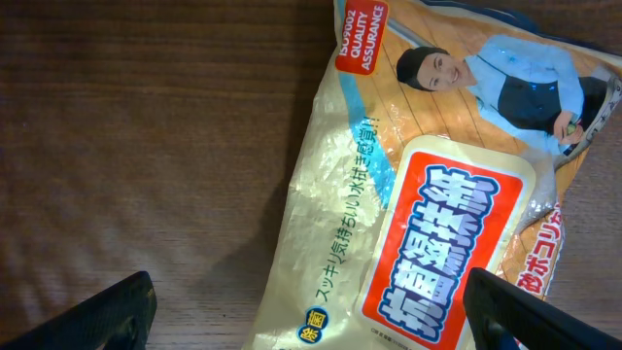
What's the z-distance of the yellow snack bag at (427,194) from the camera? About 136 millimeters.
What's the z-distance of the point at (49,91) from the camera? About 161 millimeters.
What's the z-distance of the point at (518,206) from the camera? About 123 millimeters.
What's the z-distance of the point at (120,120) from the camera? About 164 millimeters.
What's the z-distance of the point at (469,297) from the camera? About 93 millimeters.
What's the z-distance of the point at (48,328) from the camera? About 62 millimeters.
